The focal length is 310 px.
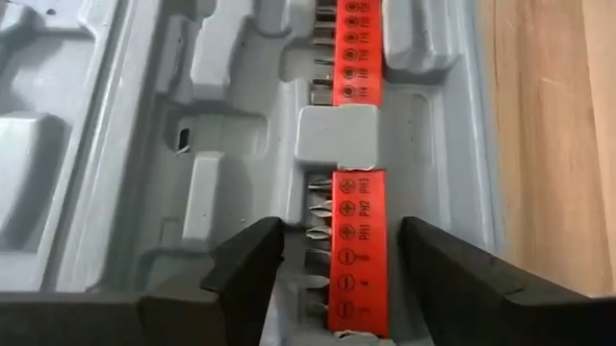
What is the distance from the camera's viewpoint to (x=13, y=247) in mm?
100

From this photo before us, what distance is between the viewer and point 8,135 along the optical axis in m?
0.104

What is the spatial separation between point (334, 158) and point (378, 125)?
18mm

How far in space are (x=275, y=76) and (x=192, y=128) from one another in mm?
35

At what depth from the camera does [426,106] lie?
11.4cm

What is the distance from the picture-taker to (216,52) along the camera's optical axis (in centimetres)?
10.8

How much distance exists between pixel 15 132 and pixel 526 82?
184 mm

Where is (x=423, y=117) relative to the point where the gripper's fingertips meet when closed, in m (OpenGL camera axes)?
(0.031, 0.040, -0.003)

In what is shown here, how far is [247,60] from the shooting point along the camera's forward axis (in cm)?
11.4

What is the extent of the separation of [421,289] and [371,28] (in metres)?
0.087

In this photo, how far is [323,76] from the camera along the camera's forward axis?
11.4 centimetres

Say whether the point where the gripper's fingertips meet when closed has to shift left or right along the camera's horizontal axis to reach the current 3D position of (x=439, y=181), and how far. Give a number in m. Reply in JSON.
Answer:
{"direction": "right", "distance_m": 0.034}

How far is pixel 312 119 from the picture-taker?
0.098 m

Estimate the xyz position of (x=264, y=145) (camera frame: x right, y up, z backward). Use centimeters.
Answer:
(-1.6, 1.1, -10.9)

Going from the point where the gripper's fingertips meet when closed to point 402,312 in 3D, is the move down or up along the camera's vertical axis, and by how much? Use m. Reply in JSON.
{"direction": "down", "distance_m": 0.023}

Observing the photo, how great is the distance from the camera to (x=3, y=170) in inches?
3.98

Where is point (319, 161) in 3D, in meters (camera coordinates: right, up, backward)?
(0.003, 0.004, -0.095)

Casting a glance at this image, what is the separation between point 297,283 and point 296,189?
0.028 meters

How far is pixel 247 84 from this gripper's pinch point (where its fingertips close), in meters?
0.062

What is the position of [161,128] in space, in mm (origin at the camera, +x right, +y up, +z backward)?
(-52, 17, -107)

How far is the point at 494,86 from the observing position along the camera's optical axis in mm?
118

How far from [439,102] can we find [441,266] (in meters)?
0.064
